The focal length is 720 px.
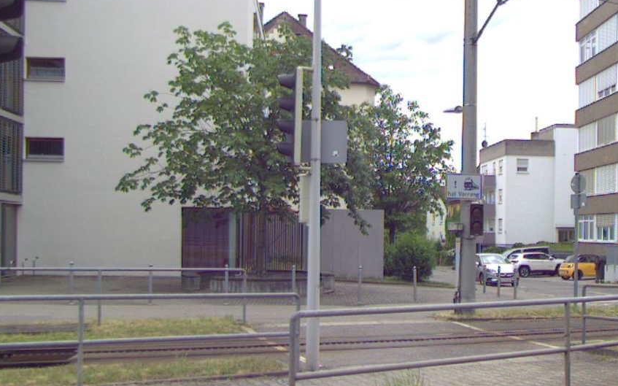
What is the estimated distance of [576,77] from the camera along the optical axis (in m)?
55.1

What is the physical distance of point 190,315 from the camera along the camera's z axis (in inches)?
493

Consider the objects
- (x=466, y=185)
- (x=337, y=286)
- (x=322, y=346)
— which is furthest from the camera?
(x=337, y=286)

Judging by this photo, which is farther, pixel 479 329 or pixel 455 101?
pixel 455 101

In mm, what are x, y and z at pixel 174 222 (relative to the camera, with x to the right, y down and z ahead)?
(-4725, 1015, 25953)

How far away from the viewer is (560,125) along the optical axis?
67.4 meters

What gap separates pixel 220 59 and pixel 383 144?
13554 millimetres

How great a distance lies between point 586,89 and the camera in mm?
53011

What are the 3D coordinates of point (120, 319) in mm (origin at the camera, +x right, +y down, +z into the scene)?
(-3032, 1981, 11869)

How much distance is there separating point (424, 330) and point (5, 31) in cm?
857

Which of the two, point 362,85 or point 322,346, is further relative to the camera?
point 362,85

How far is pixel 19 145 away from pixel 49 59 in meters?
3.13

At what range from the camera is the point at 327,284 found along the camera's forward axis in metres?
20.5

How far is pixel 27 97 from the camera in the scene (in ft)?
85.5

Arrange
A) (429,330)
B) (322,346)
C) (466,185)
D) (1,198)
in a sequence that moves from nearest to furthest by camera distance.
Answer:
(322,346)
(429,330)
(466,185)
(1,198)

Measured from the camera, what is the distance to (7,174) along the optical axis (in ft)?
82.0

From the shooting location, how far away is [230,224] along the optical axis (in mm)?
26316

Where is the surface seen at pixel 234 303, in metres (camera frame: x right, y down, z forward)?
(-1.58, 2.31, 15.56)

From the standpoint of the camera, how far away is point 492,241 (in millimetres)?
64490

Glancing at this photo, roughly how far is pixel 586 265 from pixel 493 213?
2849cm

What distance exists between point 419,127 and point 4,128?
53.8ft

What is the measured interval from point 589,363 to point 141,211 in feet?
65.8

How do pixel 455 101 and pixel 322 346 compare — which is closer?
pixel 322 346
